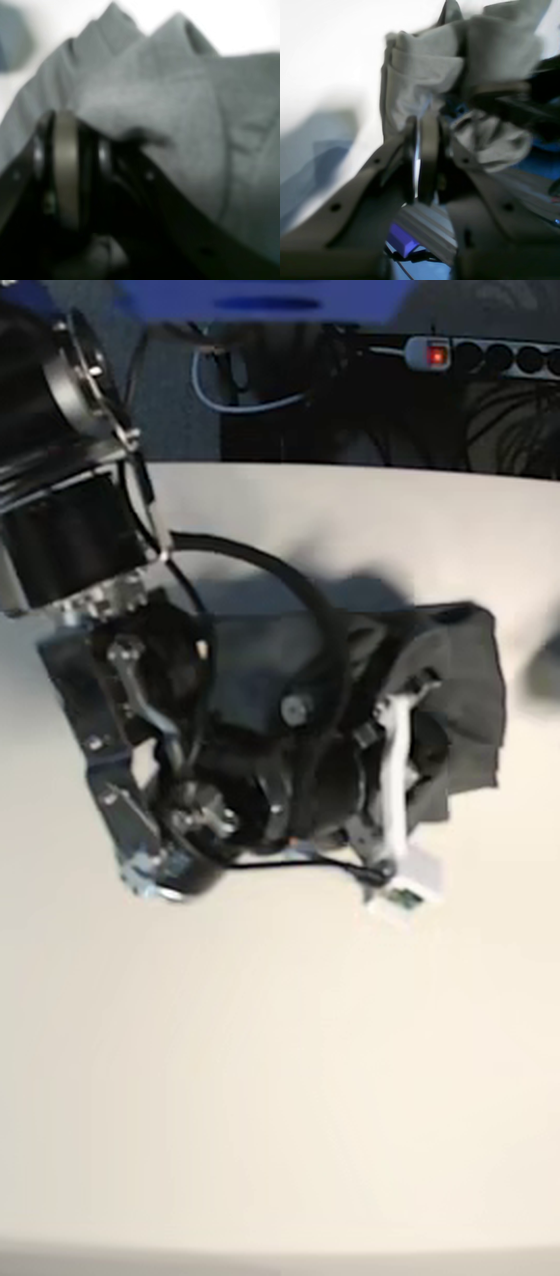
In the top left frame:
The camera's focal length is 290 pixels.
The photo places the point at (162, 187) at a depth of 8.4 cm.
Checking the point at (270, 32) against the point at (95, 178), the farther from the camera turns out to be the point at (270, 32).
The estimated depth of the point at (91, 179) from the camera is 9.5 cm.
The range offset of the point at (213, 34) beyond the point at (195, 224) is 9.5 cm.
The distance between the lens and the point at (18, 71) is 19.6 cm.
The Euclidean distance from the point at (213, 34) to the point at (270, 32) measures 2.5 cm.
